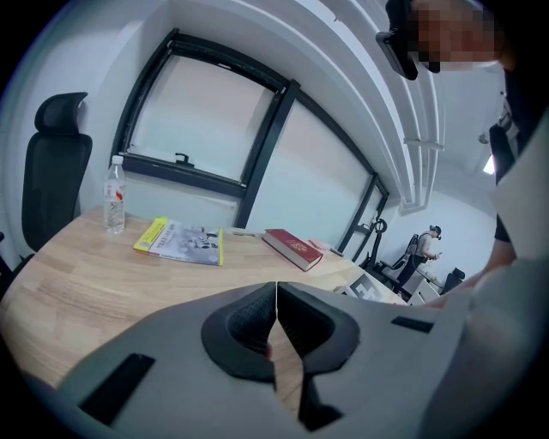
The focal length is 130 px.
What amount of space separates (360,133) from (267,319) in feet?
5.119

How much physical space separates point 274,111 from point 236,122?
10.78 inches

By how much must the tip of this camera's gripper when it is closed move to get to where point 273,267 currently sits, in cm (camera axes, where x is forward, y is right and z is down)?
(35.2, -1.2, 12.7)

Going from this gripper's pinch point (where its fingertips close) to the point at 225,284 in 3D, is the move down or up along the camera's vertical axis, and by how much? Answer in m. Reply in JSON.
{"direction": "down", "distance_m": 0.120}

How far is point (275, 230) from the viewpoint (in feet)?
2.285

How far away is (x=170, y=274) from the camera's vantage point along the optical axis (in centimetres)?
25.4

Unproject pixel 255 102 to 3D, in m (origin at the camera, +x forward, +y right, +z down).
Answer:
(0.719, -0.133, -0.810)

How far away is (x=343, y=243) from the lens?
1955mm

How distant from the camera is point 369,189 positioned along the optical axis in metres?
1.714

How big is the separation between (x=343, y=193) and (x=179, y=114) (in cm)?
177.6

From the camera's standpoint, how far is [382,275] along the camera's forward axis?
4.061 feet

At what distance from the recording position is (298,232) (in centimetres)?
140.7

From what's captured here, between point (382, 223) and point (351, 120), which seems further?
point (382, 223)

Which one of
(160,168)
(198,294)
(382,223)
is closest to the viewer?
(198,294)

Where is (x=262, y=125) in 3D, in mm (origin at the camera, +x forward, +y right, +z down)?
(790, -85, -651)

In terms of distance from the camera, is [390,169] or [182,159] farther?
[390,169]

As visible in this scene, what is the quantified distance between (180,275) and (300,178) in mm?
1118

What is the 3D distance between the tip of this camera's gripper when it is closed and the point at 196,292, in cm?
26.0

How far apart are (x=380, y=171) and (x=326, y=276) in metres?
1.948

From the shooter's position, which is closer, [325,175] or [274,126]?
[274,126]

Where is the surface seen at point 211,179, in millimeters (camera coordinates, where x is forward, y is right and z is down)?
(783, -412, -256)

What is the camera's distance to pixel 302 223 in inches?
53.96

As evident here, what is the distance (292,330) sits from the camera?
8.2 centimetres

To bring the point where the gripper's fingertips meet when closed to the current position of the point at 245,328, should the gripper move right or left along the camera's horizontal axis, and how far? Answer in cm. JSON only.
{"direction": "left", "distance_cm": 2.6}

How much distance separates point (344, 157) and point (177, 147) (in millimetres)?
1573

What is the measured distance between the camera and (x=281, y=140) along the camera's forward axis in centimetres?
92.3

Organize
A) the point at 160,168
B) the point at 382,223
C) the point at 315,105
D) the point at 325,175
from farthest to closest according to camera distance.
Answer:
the point at 382,223, the point at 325,175, the point at 315,105, the point at 160,168
